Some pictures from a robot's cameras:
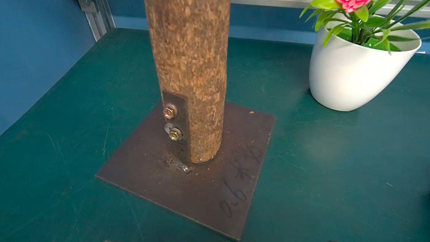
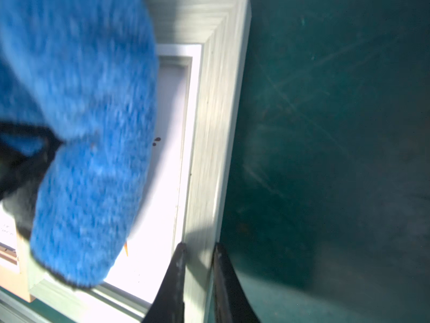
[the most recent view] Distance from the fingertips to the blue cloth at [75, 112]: 0.083 m.
